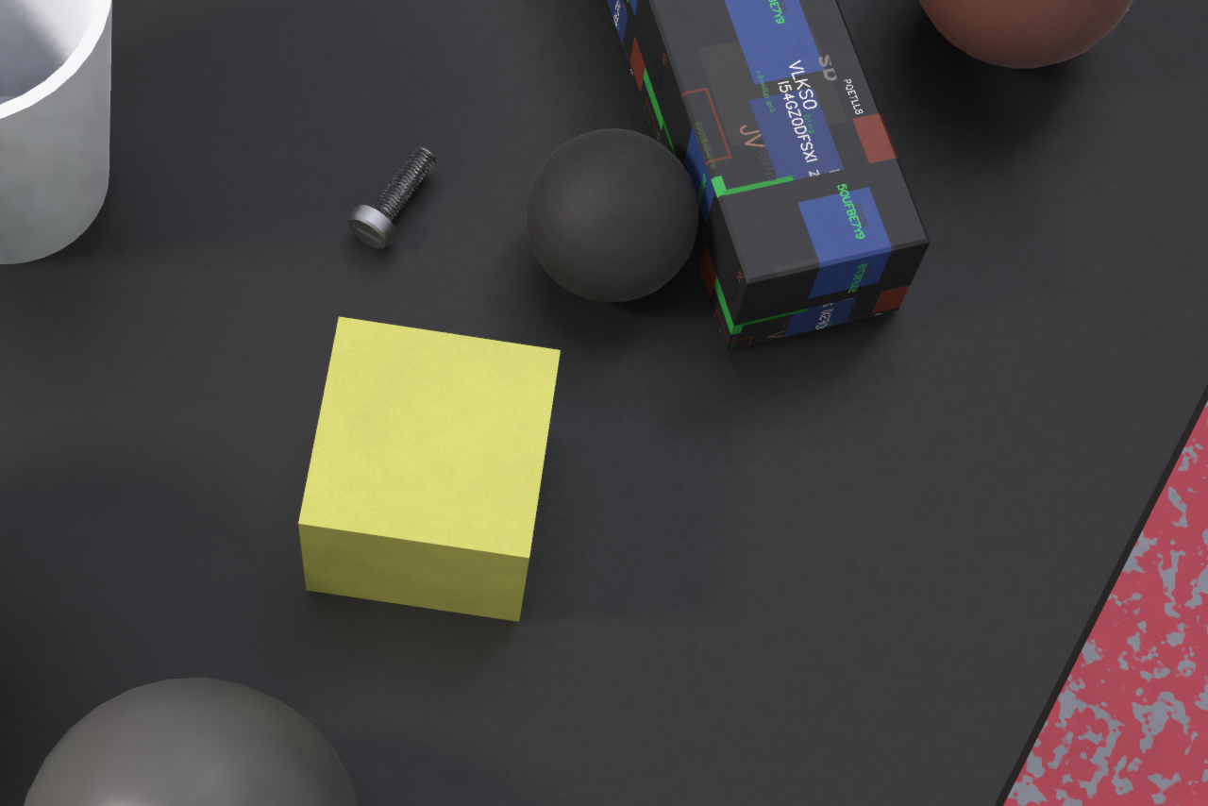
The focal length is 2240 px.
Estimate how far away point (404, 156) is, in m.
0.54
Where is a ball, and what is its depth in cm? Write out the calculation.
Location: (612, 215)
Endpoints: (599, 300), (625, 130)
Size in pixels = √((625 − 599)² + (300 − 130)²) = 172 px
Actual size ≈ 3.9 cm
Depth = focal length × actual size / size in pixels = 2240 × 3.9 / 172 = 50.8 cm
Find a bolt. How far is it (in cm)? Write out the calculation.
Location: (391, 202)
Endpoints: (361, 240), (428, 151)
Size in pixels = √((428 − 361)² + (240 − 151)²) = 111 px
Actual size ≈ 2.7 cm
Depth = focal length × actual size / size in pixels = 2240 × 2.7 / 111 = 54.5 cm
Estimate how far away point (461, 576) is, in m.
0.47
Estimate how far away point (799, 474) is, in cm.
51.5
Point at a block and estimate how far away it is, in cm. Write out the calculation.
Location: (427, 469)
Endpoints: (404, 604), (445, 333)
Size in pixels = √((445 − 404)² + (604 − 333)²) = 274 px
Actual size ≈ 6.2 cm
Depth = focal length × actual size / size in pixels = 2240 × 6.2 / 274 = 50.7 cm
